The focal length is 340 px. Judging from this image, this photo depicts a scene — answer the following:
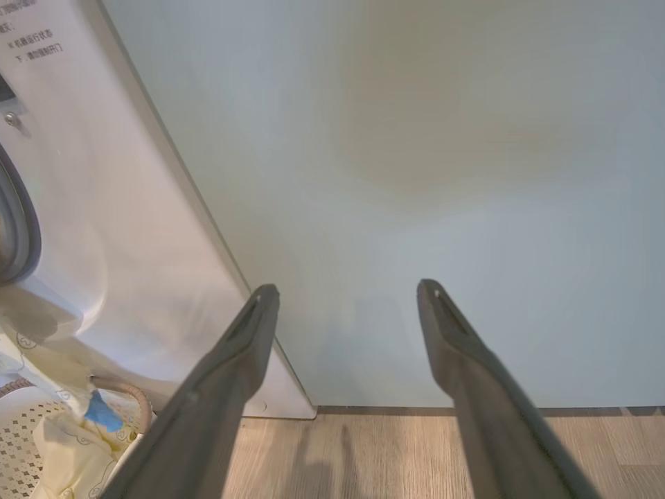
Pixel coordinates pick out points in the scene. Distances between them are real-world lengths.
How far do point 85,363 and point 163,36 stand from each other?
1.336 feet

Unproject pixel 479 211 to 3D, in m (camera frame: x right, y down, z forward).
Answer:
(0.089, -0.023, 0.202)

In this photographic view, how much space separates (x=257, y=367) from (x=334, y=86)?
13.3cm

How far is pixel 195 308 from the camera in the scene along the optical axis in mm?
303

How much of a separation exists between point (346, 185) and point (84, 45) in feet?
0.472

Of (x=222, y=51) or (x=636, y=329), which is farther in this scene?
(x=636, y=329)

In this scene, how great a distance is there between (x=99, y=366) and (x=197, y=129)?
367mm

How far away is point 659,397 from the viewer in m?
0.343

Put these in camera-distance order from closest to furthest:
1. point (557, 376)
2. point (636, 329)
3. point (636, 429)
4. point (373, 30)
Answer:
1. point (373, 30)
2. point (636, 329)
3. point (557, 376)
4. point (636, 429)

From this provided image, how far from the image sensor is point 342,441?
466 millimetres

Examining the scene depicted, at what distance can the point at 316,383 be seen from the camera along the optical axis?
0.384 m

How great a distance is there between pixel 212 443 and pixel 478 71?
6.71 inches

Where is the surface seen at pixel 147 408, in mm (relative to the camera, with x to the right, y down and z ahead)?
(-213, 183, 395)

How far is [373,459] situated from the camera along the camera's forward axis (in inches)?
17.44

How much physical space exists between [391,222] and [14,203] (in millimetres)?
288

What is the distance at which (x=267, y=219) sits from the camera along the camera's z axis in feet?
0.734

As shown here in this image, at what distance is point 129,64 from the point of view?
0.544ft

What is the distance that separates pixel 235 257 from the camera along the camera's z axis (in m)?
0.252

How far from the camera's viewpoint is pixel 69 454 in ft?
1.432

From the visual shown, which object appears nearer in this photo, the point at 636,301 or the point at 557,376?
the point at 636,301

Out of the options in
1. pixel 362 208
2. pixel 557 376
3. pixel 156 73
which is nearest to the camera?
pixel 156 73

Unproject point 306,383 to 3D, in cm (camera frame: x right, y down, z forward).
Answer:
(-2.9, 15.2, 38.6)

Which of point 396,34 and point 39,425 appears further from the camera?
point 39,425
